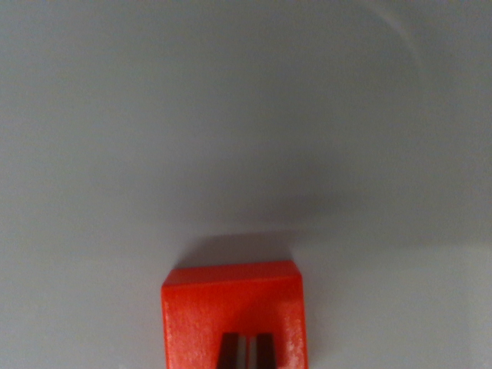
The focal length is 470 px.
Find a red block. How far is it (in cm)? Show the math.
Position in the image: (234, 311)
Opposite edges: (163, 322), (304, 314)
Span in pixels = sqrt((304 - 163)^2 + (322 - 314)^2) = 141 px
Physical span: about 4.5 cm
Distance from the camera = focal length * physical span / span in pixels = 470 * 4.5 / 141 = 15.0 cm
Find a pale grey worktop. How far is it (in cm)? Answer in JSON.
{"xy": [246, 115], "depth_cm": 16.4}
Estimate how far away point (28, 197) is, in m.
0.163
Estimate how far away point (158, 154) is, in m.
0.164
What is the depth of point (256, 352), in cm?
13.1
